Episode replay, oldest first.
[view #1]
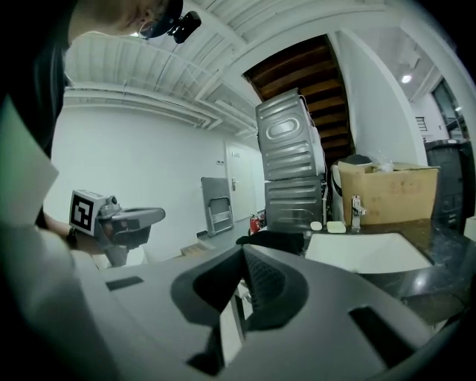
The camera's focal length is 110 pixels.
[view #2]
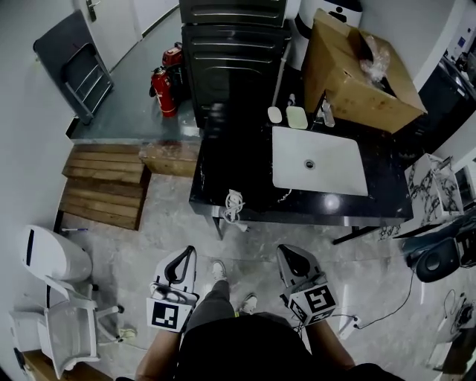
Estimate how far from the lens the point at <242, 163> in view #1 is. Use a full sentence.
The estimated depth of the point at <242, 163> in view #1 from the camera is 3.17 metres.
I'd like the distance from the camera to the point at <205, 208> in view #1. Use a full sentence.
The point at <205, 208> in view #1 is at a depth of 1.94 metres.
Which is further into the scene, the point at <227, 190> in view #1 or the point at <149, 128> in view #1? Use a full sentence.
Measured from the camera, the farther of the point at <227, 190> in view #1 and the point at <149, 128> in view #1 is the point at <227, 190> in view #1.
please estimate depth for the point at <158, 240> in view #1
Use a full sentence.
Measured from the camera, the point at <158, 240> in view #1 is 1.45 metres away.
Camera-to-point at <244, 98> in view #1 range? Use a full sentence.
Measured from the camera, the point at <244, 98> in view #1 is 1.68 metres away.
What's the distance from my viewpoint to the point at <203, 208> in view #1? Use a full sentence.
The point at <203, 208> in view #1 sits 2.13 metres from the camera.
